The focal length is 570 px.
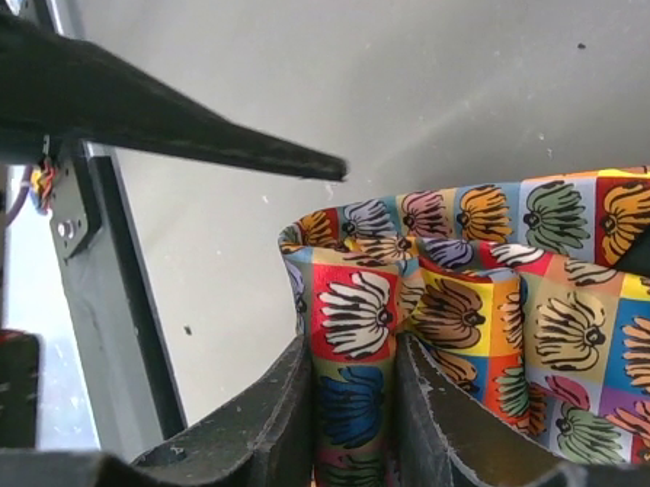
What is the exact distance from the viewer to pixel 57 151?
0.437 meters

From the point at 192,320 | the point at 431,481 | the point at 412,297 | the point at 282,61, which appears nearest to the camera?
the point at 431,481

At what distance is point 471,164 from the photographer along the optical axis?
16.5 centimetres

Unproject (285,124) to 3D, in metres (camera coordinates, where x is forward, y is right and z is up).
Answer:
(0.234, -0.015, 0.048)

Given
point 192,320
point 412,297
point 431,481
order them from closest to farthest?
point 431,481 → point 412,297 → point 192,320

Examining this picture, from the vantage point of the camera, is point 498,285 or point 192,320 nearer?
point 498,285

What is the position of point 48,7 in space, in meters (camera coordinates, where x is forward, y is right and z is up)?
(0.440, -0.201, 0.172)

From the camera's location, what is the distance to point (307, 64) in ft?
0.721

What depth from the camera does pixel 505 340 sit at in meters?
0.139

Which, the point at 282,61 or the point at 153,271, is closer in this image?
the point at 282,61

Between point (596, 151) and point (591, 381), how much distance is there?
2.20 inches

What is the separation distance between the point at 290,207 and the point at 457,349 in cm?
11.6

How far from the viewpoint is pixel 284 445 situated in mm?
85

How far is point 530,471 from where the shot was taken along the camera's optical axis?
0.064 meters

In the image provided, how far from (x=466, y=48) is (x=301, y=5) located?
82mm

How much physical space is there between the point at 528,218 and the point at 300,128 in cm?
10.9

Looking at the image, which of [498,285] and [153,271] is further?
[153,271]

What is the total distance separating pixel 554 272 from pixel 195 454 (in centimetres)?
10.0

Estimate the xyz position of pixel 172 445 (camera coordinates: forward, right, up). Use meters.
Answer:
(0.080, -0.021, -0.028)

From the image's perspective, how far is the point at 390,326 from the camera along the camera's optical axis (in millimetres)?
126

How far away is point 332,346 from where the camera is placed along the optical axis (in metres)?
0.125

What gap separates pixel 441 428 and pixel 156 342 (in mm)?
319

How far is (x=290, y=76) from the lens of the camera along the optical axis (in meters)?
0.229
